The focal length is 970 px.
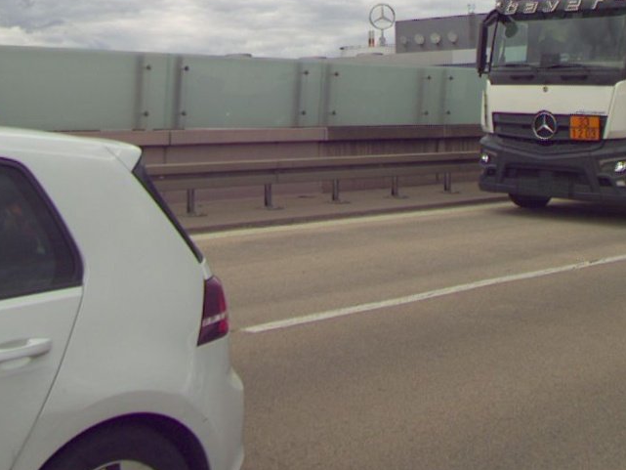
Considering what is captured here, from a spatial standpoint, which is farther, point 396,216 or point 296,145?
point 296,145

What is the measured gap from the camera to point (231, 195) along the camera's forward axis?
14.0m

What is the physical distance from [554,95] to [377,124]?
3645 millimetres

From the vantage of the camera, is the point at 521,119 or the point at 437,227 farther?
the point at 521,119

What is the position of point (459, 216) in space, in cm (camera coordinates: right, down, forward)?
(188, -26, 1291)

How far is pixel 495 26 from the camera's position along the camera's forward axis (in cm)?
1401

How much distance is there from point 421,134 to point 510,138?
3.52 meters

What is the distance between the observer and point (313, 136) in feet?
48.8

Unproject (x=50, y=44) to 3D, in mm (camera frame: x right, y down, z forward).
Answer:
(-3238, -2236, 11556)

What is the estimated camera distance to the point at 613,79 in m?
12.3

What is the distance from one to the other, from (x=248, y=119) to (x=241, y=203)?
4.72 feet

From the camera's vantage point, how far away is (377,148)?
1611cm

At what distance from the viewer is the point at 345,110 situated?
1552 centimetres

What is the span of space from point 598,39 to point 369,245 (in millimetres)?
6555

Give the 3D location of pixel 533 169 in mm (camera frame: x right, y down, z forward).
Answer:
(2951, -872, 13328)

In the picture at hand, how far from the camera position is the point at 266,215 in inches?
474

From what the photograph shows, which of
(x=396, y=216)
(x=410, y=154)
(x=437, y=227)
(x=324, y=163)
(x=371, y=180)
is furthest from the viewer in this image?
(x=371, y=180)

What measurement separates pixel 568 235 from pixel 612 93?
2220mm

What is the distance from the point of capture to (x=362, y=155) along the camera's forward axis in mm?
13890

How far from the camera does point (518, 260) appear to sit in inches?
371

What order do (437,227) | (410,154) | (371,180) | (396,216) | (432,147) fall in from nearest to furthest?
(437,227) → (396,216) → (410,154) → (371,180) → (432,147)

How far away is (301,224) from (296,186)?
10.3 ft

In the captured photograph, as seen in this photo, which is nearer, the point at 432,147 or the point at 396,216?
the point at 396,216
